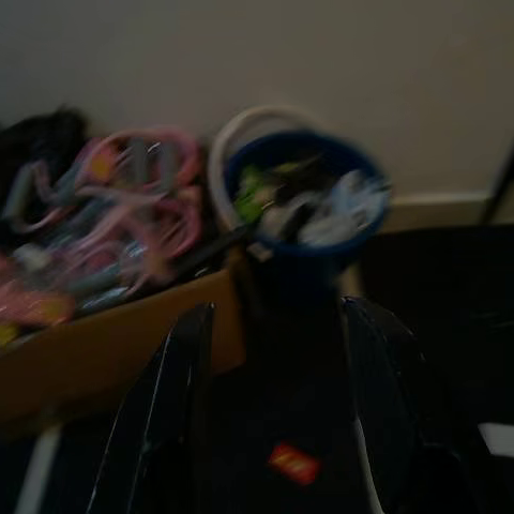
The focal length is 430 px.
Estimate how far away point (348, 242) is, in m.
0.723
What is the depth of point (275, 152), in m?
0.853
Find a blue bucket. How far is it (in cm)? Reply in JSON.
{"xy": [305, 214], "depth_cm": 77.8}
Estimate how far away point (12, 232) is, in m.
0.719
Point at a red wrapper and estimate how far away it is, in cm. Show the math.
Pixel: (291, 463)
Edge pixels: (272, 453), (316, 476)
Apparent size = √((316 - 272)² + (476 - 453)²) = 50 px
Physical size ≈ 8.4 cm
Distance from the camera = focal length · physical size / apparent size = 430 · 8.4 / 50 = 72.2 cm
